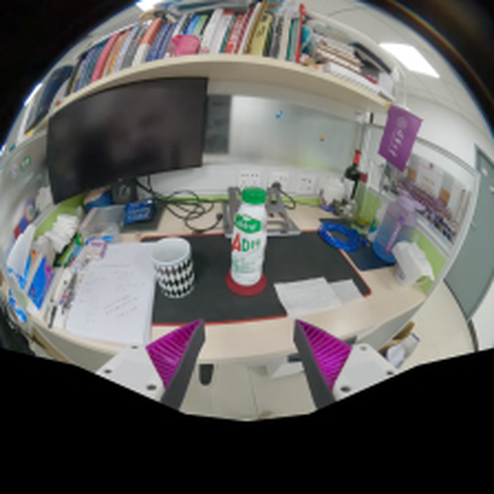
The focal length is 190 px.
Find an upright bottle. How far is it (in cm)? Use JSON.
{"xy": [250, 241], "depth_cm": 34.1}
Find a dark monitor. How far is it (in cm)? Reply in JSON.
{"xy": [129, 137], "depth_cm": 41.8}
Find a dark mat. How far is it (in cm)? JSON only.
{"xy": [265, 305], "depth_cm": 36.9}
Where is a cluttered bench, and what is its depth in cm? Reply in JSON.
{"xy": [265, 331], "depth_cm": 32.1}
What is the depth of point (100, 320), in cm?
26.8
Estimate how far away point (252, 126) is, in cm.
59.7
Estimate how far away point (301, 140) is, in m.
0.647
